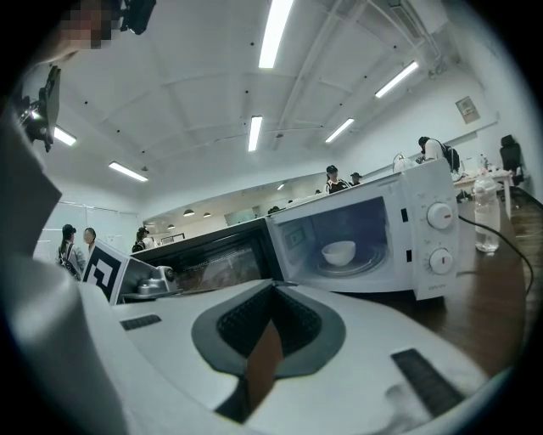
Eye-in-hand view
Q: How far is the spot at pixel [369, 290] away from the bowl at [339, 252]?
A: 4.6 in.
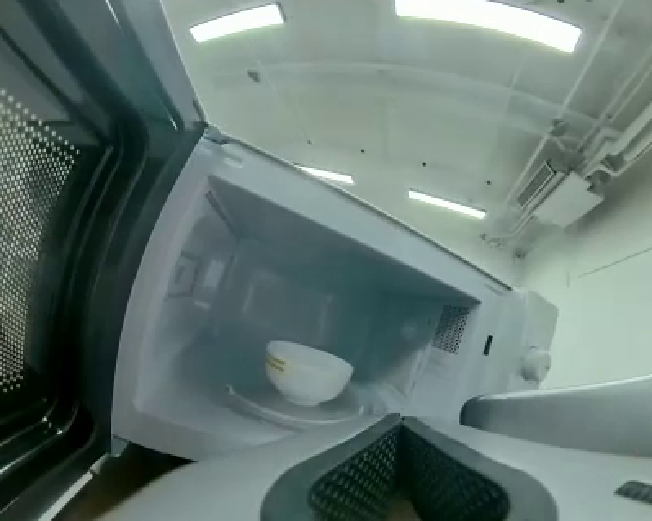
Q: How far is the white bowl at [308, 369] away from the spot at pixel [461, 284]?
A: 6.7 in.
